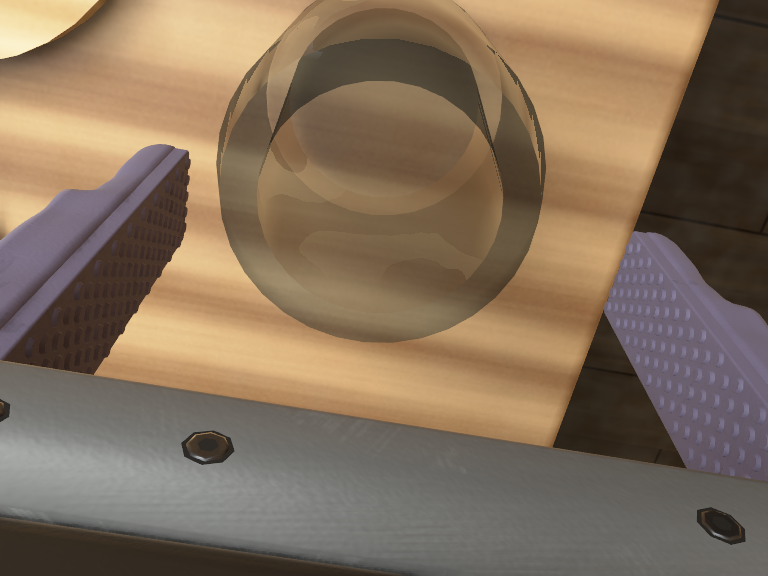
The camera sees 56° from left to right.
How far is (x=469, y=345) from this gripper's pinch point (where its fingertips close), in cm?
17.3

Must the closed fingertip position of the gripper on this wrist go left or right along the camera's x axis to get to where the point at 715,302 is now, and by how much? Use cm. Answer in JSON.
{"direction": "right", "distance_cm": 6.2}

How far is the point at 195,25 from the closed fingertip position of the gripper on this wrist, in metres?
0.15

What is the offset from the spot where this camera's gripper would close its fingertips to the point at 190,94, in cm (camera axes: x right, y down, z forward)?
(-8.4, -6.5, 11.1)

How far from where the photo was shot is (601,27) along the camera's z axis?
0.929 feet

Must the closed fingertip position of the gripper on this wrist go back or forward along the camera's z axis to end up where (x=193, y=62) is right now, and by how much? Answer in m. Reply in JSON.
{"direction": "forward", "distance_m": 0.106}

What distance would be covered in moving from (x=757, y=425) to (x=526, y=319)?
22.4 cm

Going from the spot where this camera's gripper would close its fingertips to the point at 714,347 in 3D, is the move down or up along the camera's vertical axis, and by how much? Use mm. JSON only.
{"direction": "down", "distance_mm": 25}

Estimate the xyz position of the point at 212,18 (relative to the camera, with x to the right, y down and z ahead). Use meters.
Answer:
(-0.067, -0.105, 0.283)

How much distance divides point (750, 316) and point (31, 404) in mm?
132

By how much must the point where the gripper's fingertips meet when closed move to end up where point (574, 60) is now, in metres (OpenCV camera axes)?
(0.070, -0.077, 0.104)

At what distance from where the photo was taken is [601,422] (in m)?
1.26

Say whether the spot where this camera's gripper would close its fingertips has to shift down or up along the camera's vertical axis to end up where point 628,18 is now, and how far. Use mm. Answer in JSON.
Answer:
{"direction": "up", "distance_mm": 90}

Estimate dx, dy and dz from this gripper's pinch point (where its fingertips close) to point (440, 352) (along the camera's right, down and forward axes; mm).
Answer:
(21, 45, 167)

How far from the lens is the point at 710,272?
3.699 feet

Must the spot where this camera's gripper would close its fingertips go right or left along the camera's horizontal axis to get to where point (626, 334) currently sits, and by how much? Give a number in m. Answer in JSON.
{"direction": "right", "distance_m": 0.053}

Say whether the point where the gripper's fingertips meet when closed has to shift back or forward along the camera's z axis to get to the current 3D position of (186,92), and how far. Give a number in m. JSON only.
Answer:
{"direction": "forward", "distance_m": 0.111}

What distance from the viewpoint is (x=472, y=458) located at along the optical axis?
74mm

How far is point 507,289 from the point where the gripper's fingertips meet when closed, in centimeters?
16.0

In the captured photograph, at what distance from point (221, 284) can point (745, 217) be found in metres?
0.97
